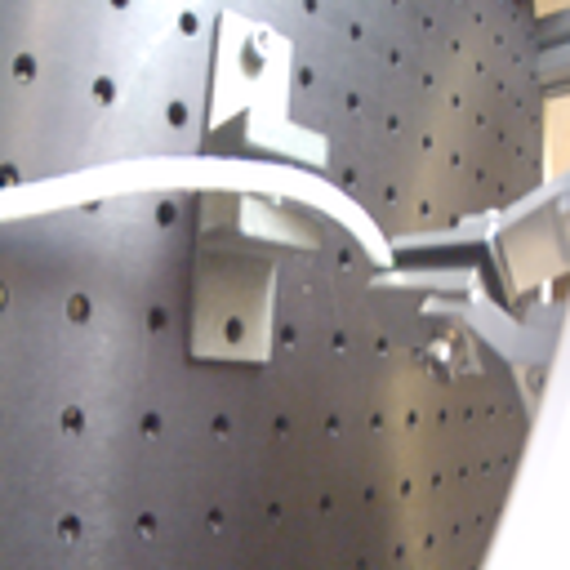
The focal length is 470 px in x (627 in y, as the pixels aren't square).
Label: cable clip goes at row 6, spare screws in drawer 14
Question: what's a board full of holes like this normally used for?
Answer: bolting parts in place

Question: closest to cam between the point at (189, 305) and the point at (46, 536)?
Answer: point at (46, 536)

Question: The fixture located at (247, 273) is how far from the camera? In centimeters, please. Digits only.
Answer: 15

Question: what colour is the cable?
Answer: white

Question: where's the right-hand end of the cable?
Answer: at the gripper's jaws

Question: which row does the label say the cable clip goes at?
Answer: The cable clip goes at row 6.

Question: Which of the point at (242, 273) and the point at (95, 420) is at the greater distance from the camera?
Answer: point at (242, 273)

